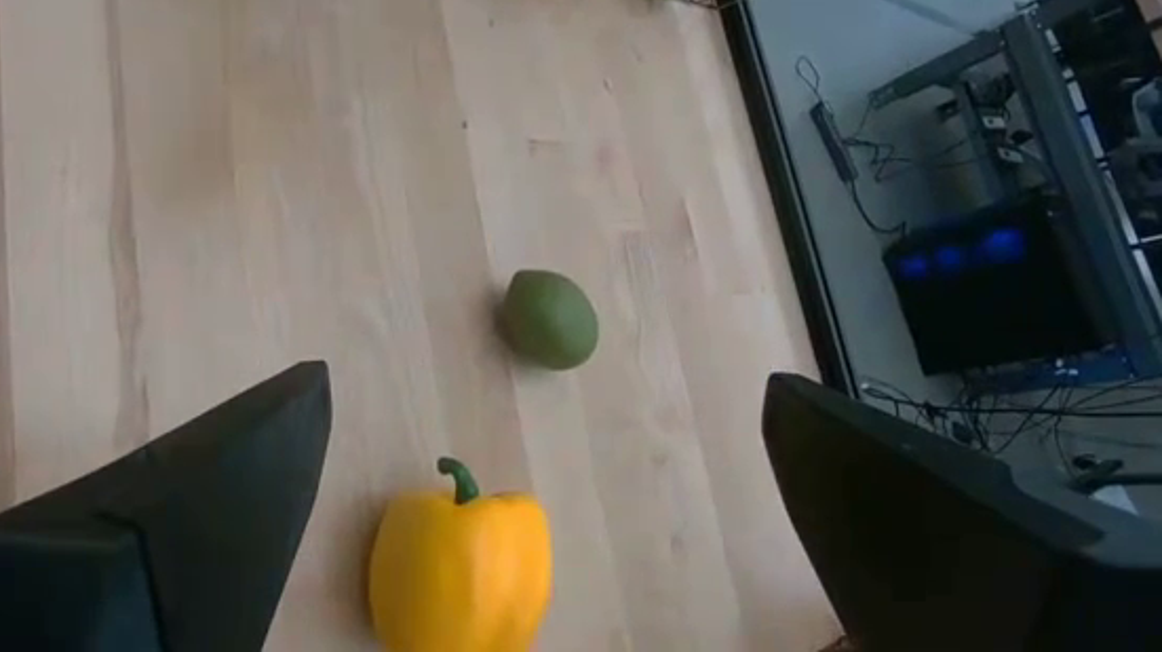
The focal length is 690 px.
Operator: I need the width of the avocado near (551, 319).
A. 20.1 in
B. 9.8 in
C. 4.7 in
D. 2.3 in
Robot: D
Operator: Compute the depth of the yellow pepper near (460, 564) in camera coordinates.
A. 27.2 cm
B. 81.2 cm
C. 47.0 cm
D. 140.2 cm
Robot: A
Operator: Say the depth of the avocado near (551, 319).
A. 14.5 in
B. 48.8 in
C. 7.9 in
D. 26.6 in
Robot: A
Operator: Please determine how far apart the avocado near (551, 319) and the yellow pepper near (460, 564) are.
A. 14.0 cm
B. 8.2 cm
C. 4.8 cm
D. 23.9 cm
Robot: A
